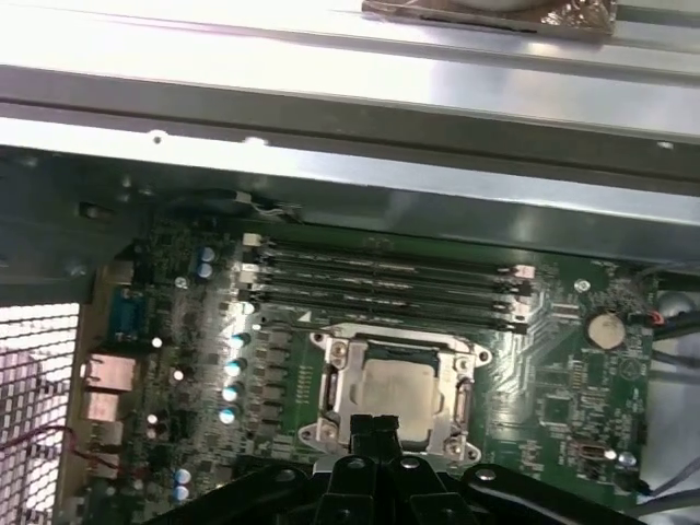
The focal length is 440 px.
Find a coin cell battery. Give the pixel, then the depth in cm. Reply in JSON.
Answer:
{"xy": [598, 325], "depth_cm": 24.1}

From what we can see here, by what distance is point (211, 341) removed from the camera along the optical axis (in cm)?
24.8

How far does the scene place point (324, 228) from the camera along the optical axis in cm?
24.8

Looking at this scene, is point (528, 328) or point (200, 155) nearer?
point (200, 155)

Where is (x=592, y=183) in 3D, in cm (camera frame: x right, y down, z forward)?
(5.7, -1.9, 10.0)

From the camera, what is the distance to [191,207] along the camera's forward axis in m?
0.23

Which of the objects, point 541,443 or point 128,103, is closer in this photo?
point 128,103

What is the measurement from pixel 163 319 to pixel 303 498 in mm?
174

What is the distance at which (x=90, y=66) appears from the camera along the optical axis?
276mm

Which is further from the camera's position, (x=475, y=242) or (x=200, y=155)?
(x=475, y=242)

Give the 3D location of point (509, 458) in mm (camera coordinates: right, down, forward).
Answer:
(91, 108, 244)

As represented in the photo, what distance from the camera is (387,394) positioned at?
237mm

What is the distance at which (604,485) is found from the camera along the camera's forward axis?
24.3cm

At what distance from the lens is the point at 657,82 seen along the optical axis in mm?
275

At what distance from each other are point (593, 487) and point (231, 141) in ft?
0.88

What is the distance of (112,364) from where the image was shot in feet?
0.72

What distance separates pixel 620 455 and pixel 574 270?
108 mm

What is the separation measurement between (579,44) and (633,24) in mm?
38
